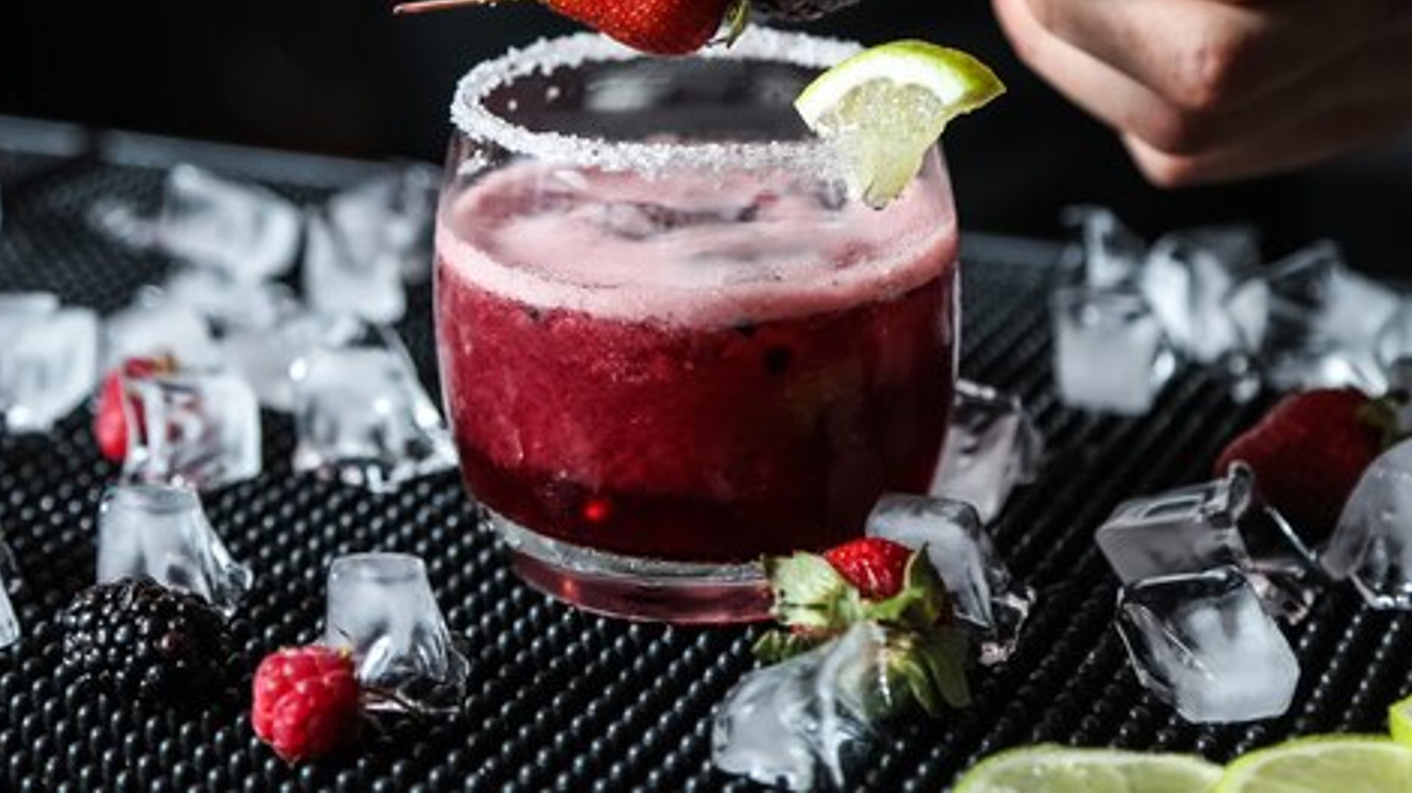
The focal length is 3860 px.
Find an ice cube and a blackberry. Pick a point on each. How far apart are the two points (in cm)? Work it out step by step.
Ice cube: at (1212, 542), depth: about 63.1 cm
Blackberry: at (145, 641), depth: about 58.9 cm
Difference in the image plane: about 16.8 cm
Depth difference = 63.1 - 58.9 = 4.2 cm
Distance = sqrt(difference in the image plane^2 + depth difference^2) = sqrt(16.8^2 + 4.2^2) = 17.3 cm
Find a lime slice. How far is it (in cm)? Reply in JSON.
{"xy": [893, 109], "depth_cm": 60.3}
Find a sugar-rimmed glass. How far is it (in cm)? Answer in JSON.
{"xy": [683, 319], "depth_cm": 60.5}
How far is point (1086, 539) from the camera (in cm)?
65.9
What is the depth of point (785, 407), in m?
0.611
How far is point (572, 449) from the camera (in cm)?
61.7
